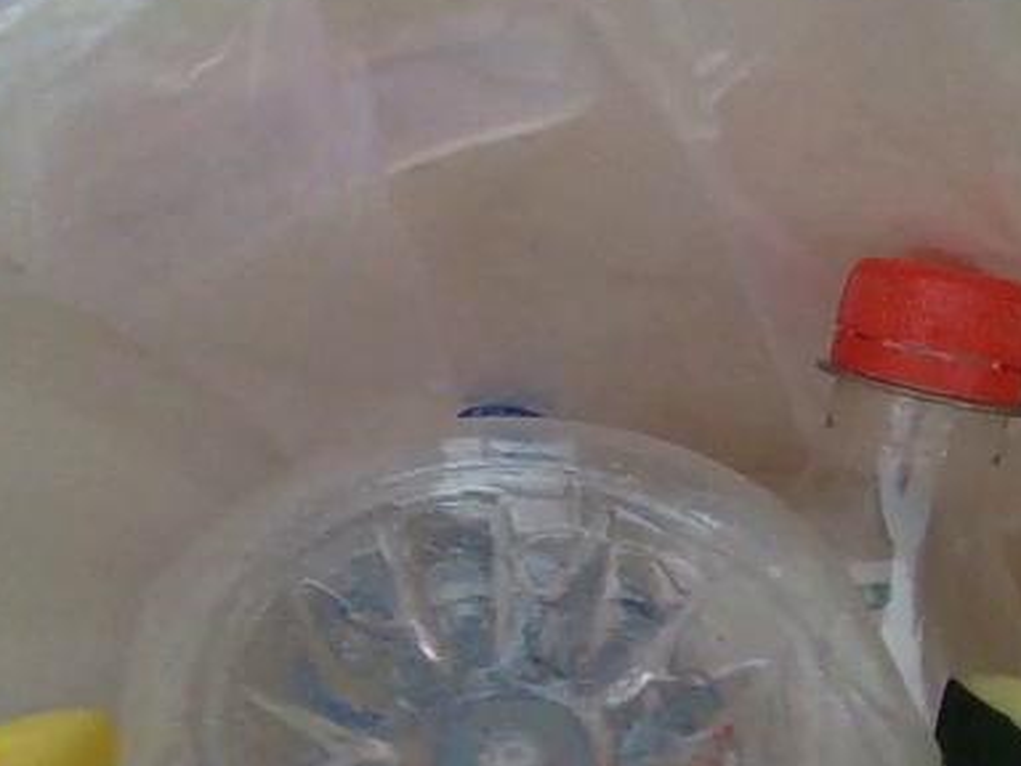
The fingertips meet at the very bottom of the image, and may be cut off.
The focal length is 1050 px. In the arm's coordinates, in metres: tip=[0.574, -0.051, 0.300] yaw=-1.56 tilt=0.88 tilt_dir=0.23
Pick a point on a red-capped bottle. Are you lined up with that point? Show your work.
Red-capped bottle: at (926, 477)
Spot straight below the gripper: (521, 732)
Error right in the picture ≈ 0.045 m
Error up in the picture ≈ 0.040 m
Picture right, in the arm's axes = (cos(yaw), sin(yaw)) = (cos(-1.56), sin(-1.56)) = (0.011, -1.000)
Picture up, in the arm's axes = (-sin(yaw), cos(yaw)) = (1.000, 0.011)
Move = error right × picture right + error up × picture up = 0.045 × (0.011, -1.000) + 0.040 × (1.000, 0.011) = (0.040, -0.045) m
Target = tip + move = (0.574, -0.051) + (0.040, -0.045) = (0.614, -0.096) m
Length of the move = √(0.040² + (-0.045)²) = 0.060 m
Lined up (within 0.02 m)? 0.060 ≥ 0.02, so no
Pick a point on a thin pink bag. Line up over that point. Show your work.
Thin pink bag: at (549, 54)
Spot straight below the gripper: (521, 732)
Error right in the picture ≈ 0.003 m
Error up in the picture ≈ 0.079 m
Picture right, in the arm's axes = (cos(yaw), sin(yaw)) = (cos(-1.56), sin(-1.56)) = (0.011, -1.000)
Picture up, in the arm's axes = (-sin(yaw), cos(yaw)) = (1.000, 0.011)
Move = error right × picture right + error up × picture up = 0.003 × (0.011, -1.000) + 0.079 × (1.000, 0.011) = (0.079, -0.002) m
Target = tip + move = (0.574, -0.051) + (0.079, -0.002) = (0.653, -0.053) m
Length of the move = √(0.079² + (-0.002)²) = 0.079 m
Lined up to begin with (within 0.02 m)? 0.079 ≥ 0.02, so no
